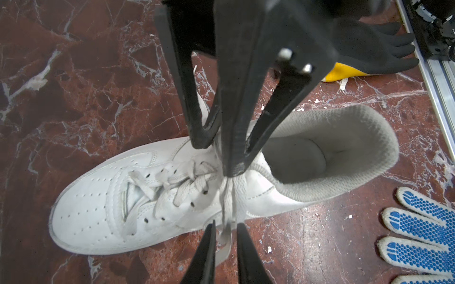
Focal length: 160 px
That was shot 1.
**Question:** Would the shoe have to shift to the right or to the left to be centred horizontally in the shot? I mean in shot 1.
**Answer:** right

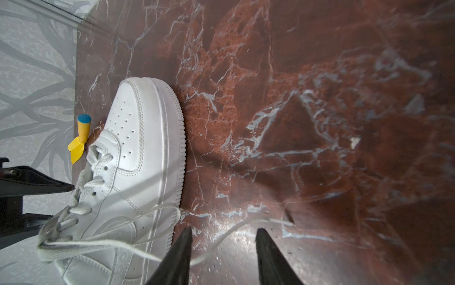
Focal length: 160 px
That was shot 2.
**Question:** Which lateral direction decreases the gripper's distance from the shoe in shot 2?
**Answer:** left

